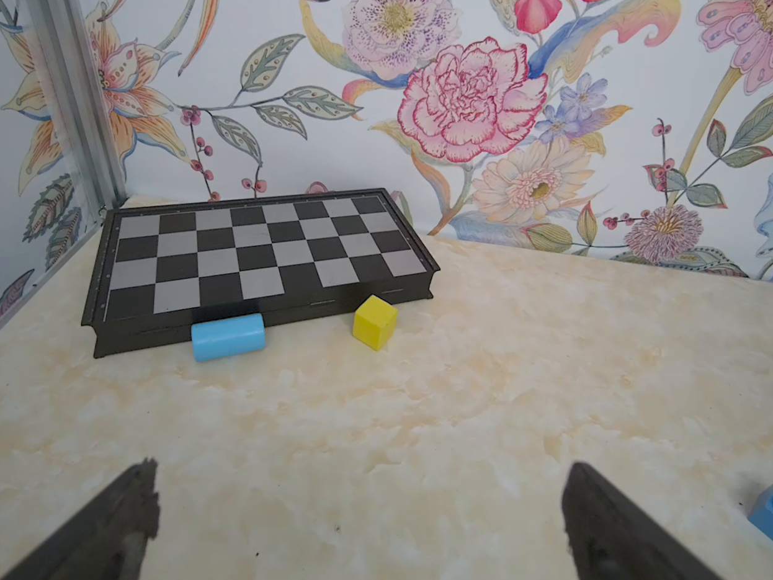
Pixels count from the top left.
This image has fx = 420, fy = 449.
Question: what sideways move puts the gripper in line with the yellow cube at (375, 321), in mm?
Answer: Right 12 mm

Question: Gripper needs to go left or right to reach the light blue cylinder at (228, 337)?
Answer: Left

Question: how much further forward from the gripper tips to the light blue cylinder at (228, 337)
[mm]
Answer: 214 mm

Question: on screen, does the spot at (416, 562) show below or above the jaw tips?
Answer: Below

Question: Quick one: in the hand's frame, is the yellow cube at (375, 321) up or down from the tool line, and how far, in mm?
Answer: Down 127 mm

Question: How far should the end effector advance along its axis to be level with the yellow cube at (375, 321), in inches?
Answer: 9.4 in

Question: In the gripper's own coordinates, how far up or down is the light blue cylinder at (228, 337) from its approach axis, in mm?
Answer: Down 124 mm

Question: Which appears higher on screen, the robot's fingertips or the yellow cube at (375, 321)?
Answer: The yellow cube at (375, 321)

